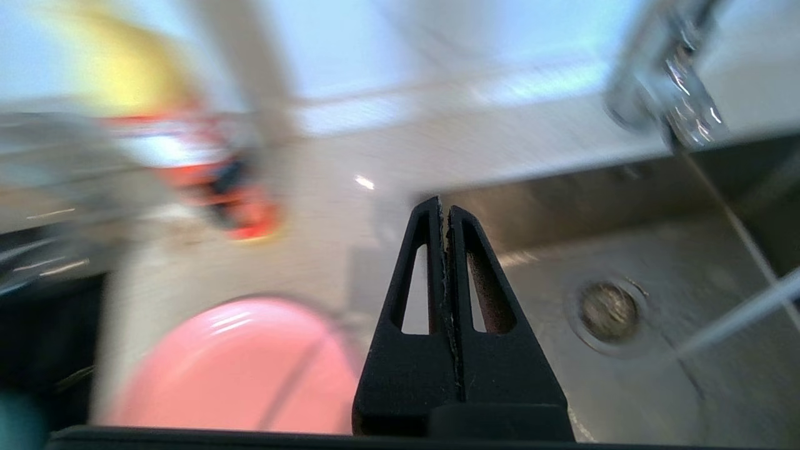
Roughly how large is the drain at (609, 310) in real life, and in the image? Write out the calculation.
True size ≈ 8.4 cm
Edge pixels: (609, 282), (609, 342)
Size in pixels = 342 − 282 = 60 px
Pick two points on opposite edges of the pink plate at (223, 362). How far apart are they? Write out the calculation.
True size ≈ 16.4 cm
Edge pixels: (145, 360), (353, 367)
Size in pixels = √((353 − 145)² + (367 − 360)²) = 208 px
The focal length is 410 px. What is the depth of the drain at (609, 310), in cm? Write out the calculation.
Depth = focal length × true size / size in pixels = 410 × 8.4 / 60 = 57.4 cm
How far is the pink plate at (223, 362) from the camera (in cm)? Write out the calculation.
Depth = focal length × true size / size in pixels = 410 × 16.4 / 208 = 32.3 cm
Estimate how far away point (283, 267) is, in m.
0.381
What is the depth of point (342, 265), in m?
0.381
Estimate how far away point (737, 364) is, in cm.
52.4
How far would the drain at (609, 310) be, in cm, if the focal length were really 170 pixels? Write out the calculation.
Depth = focal length × true size / size in pixels = 170 × 8.4 / 60 = 23.8 cm
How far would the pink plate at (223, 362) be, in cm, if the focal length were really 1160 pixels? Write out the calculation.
Depth = focal length × true size / size in pixels = 1160 × 16.4 / 208 = 91.5 cm
